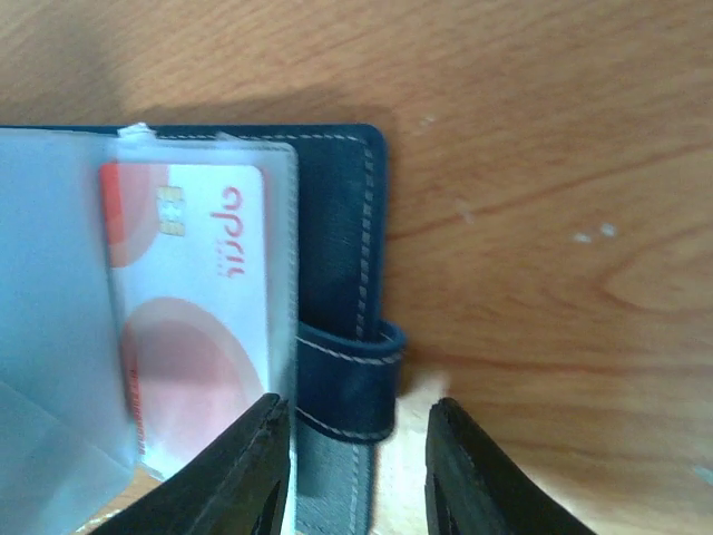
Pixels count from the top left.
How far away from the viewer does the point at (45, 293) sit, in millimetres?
About 101 millimetres.

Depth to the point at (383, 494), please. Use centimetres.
Estimated at 10.7 centimetres.

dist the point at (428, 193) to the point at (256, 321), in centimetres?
My estimate is 4.5 centimetres.

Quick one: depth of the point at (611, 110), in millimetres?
About 73 millimetres from the camera.

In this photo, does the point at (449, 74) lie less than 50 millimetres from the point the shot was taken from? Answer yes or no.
No

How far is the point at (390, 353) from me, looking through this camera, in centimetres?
About 8.6 centimetres from the camera.

